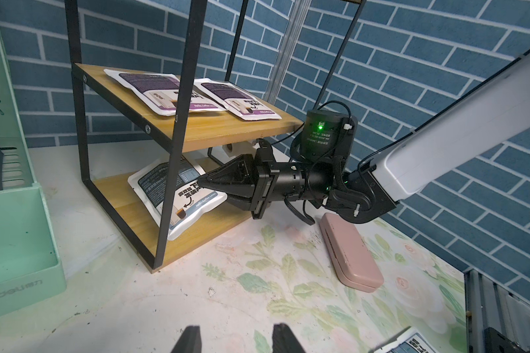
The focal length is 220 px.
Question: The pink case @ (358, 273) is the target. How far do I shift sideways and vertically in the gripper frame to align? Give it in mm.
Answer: Right by 199 millimeters; down by 172 millimeters.

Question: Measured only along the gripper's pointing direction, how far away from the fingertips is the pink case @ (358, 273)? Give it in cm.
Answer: 21.0 centimeters.

